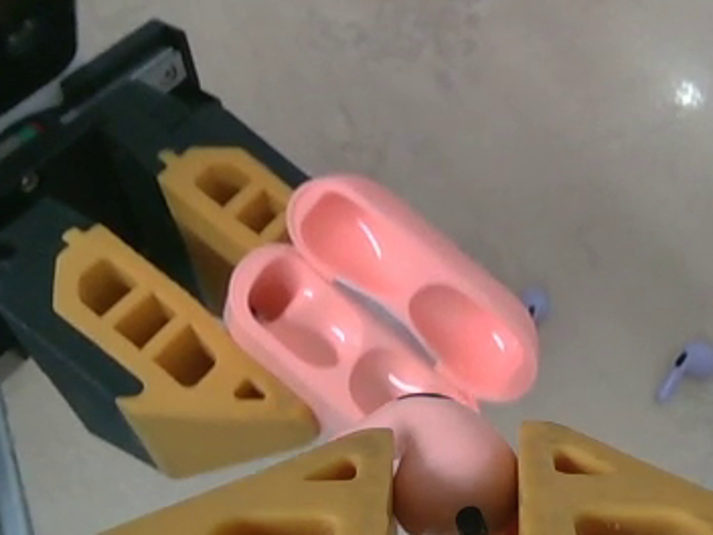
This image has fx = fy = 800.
**Question:** How far away does pixel (620, 234) sit from the point where this was shot? In centimeters, please. Return JSON.
**Answer:** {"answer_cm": 39.8}

**Question:** Compute the depth of pixel (337, 15) in camera coordinates. In centimeters, please. Return JSON.
**Answer:** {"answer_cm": 53.9}

**Question:** What's the camera's distance to the open case at pixel (377, 315)? In centimeters, please. Return JSON.
**Answer:** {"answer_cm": 16.8}

**Question:** How far into the scene is the coral-red earbud at pixel (458, 477), counting from the camera? In centimeters, please. Return JSON.
**Answer:** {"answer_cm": 8.6}

**Question:** Which is further off, pixel (369, 471) or pixel (217, 329)? Return JSON.
**Answer:** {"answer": "pixel (217, 329)"}

